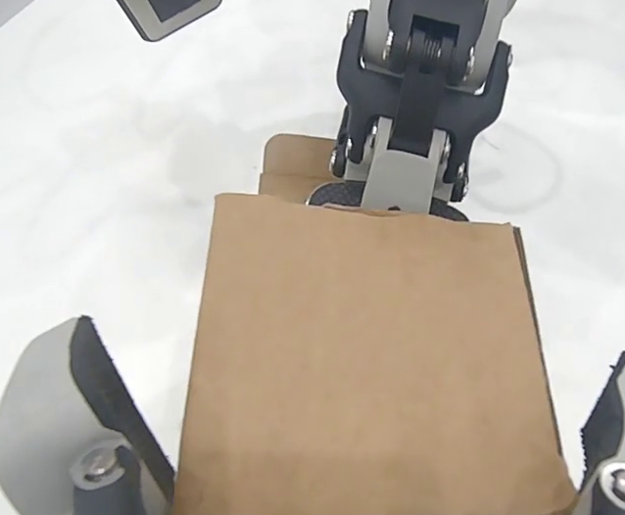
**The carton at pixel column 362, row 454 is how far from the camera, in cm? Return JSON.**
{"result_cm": 9.0}

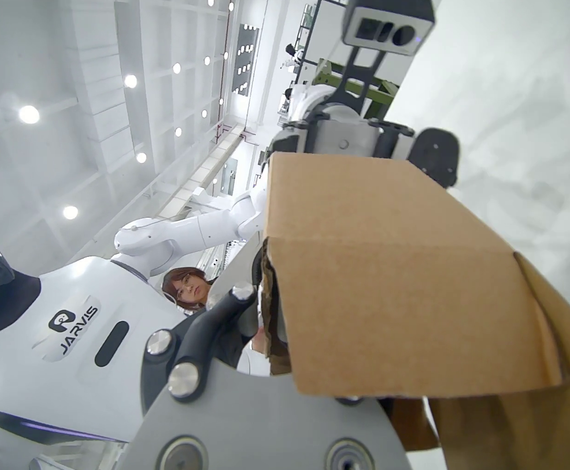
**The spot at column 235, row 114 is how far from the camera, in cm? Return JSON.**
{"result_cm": 625.2}

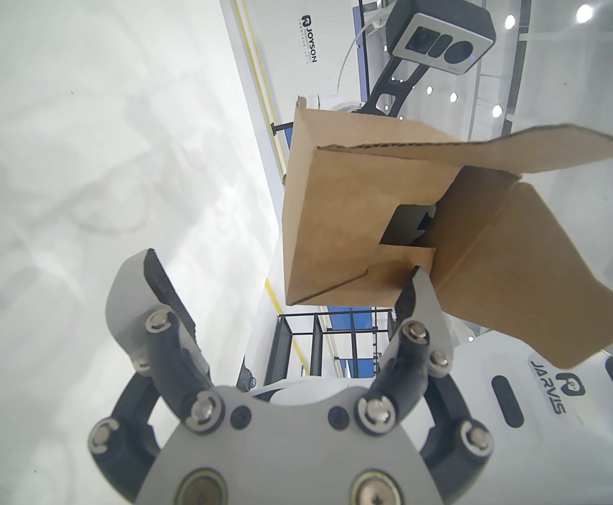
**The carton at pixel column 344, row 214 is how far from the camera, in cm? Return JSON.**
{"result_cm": 8.8}

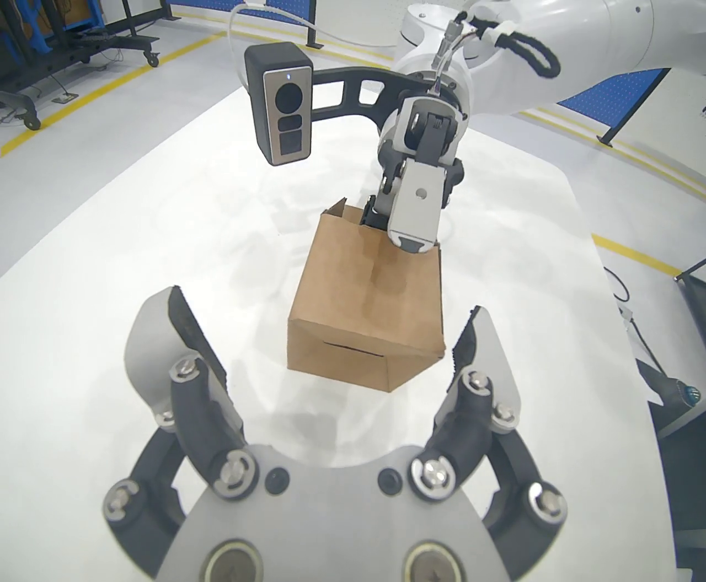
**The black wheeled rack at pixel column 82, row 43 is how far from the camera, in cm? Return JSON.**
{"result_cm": 140.2}

